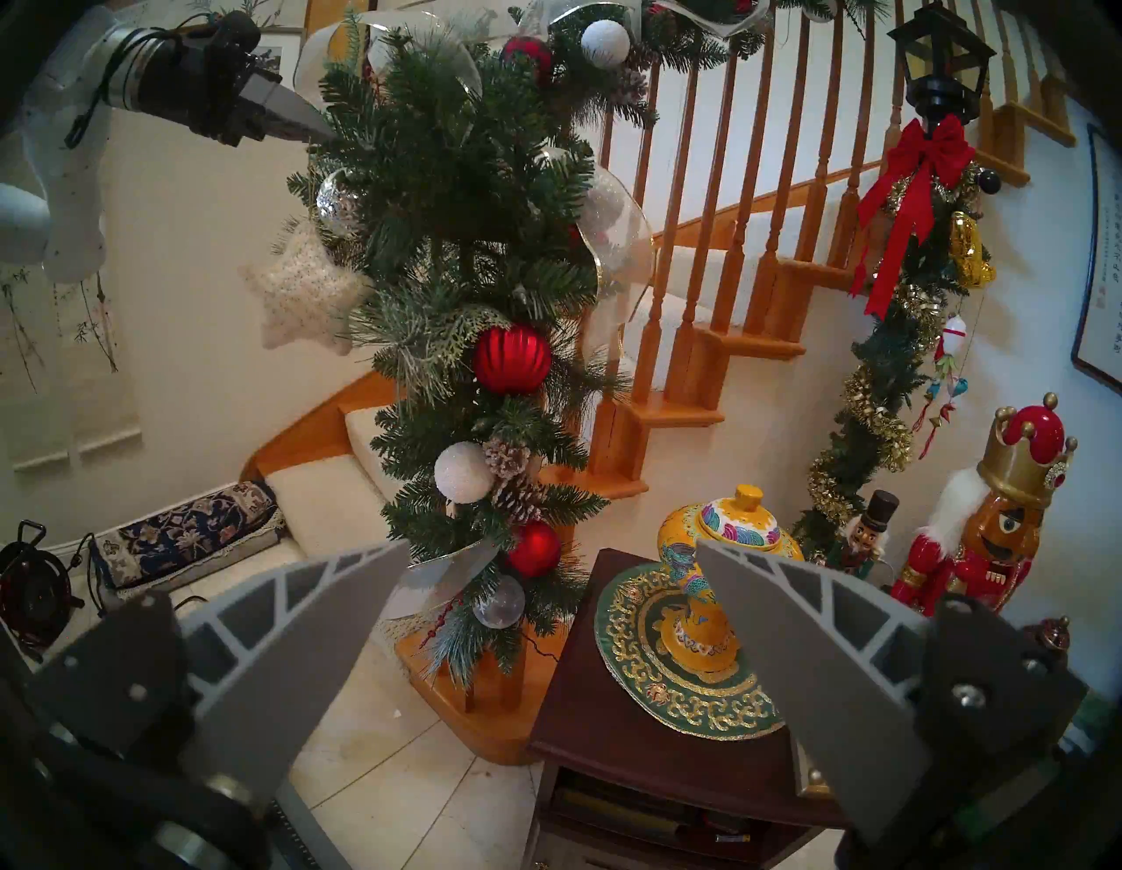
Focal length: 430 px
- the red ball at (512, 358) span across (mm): 74
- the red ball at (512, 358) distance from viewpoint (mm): 394
